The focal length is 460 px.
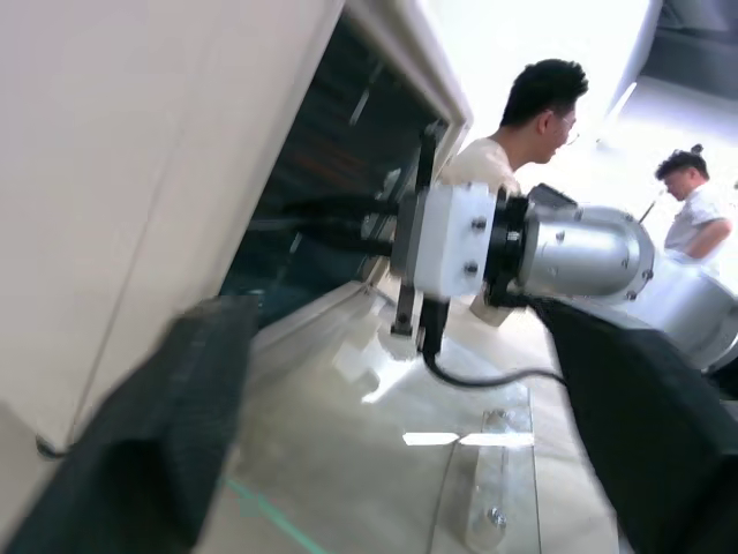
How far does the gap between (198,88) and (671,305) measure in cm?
26.7

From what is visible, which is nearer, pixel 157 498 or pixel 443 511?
pixel 157 498

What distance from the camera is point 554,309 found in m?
0.090

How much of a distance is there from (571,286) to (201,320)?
0.691ft

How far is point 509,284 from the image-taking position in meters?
0.240

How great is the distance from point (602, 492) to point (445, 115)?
0.339 meters

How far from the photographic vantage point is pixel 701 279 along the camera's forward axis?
0.257 meters

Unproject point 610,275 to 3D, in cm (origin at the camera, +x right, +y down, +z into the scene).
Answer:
(12.8, -0.2, 23.8)

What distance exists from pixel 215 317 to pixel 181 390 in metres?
0.019

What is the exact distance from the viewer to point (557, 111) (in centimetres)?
97.0

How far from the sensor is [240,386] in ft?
0.274

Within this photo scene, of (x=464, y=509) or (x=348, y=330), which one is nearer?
(x=464, y=509)

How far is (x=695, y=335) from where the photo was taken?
0.842 ft

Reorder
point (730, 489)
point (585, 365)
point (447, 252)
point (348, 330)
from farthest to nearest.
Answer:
point (348, 330), point (447, 252), point (585, 365), point (730, 489)

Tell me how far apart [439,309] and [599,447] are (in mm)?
162

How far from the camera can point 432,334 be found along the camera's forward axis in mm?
257

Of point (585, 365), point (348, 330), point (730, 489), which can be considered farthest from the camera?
point (348, 330)

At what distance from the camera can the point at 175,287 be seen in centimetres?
13.6

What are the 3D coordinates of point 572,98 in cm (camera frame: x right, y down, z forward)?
(43.8, -38.7, 96.5)

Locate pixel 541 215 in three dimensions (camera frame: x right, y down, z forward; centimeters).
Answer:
(9.0, -3.3, 23.5)

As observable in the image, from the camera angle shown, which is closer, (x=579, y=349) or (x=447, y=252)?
(x=579, y=349)

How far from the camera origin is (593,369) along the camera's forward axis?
3.20 inches

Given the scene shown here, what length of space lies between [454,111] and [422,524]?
11.48 inches
